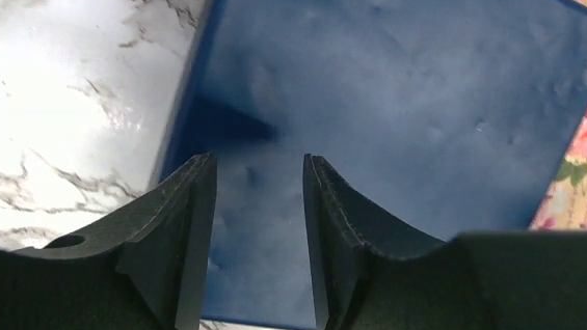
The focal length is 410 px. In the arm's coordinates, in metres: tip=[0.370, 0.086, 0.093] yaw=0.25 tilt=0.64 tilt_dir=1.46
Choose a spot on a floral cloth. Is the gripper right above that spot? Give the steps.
Floral cloth: at (576, 201)
Going straight down, the gripper lands at: (249, 146)
Offset right in the picture ~ 0.258 m
Offset up in the picture ~ -0.089 m
Picture right, in the arm's axes = (cos(yaw), sin(yaw)) = (cos(0.25), sin(0.25)) = (0.969, 0.247)
Picture up, in the arm's axes = (-sin(yaw), cos(yaw)) = (-0.247, 0.969)
Move = offset right * picture right + offset up * picture up = 0.258 * (0.969, 0.247) + (-0.089) * (-0.247, 0.969) = (0.272, -0.023) m
New position = tip + move = (0.370, 0.086) + (0.272, -0.023) = (0.642, 0.063) m
Length of the move = sqrt(0.272**2 + (-0.023)**2) = 0.273 m
Lined up (within 0.02 m)? 0.273 >= 0.02, so no
